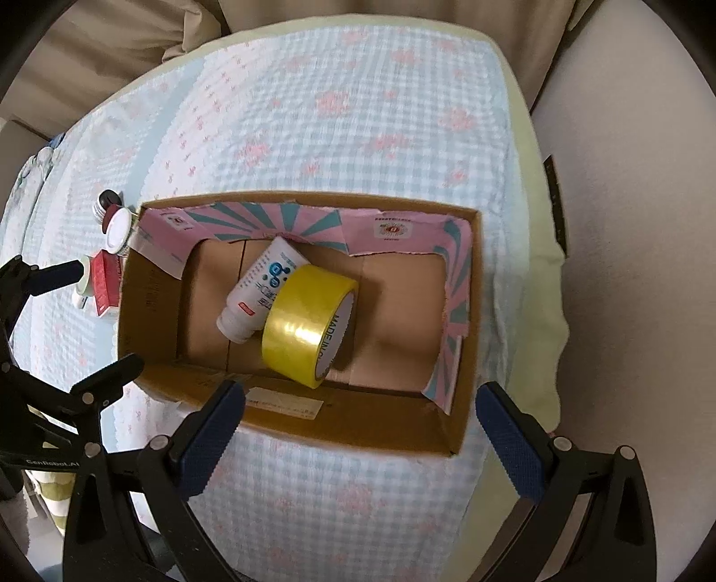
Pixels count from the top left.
depth reading for point (273, 357) - 18.7 cm
depth gap point (445, 300) vs the yellow tape roll at (304, 323) - 5.8 cm
distance camera to the white bottle at (260, 287) - 22.8 cm
Distance (point (346, 410), point (134, 257)) - 24.8 cm
depth of point (216, 382) - 22.1 cm
